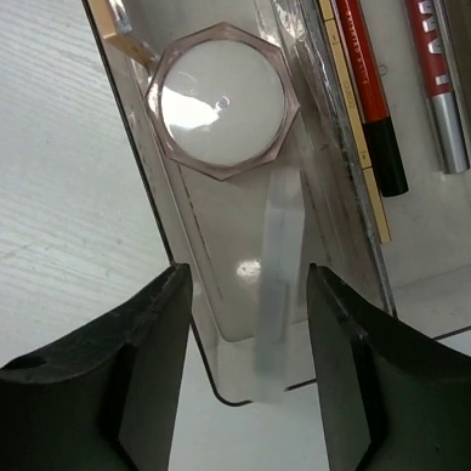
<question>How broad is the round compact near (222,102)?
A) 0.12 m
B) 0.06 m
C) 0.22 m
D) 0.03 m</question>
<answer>B</answer>
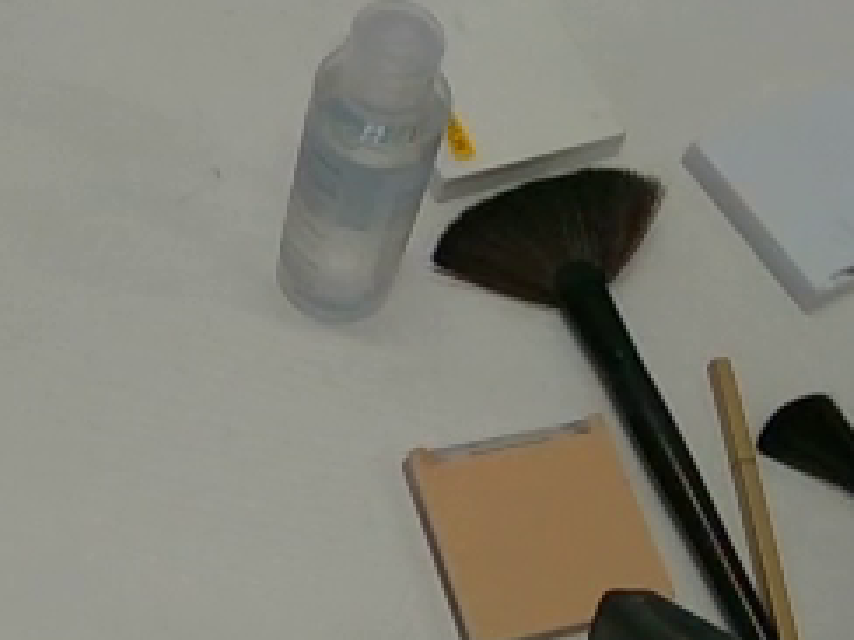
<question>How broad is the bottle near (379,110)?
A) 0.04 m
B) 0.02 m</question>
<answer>A</answer>
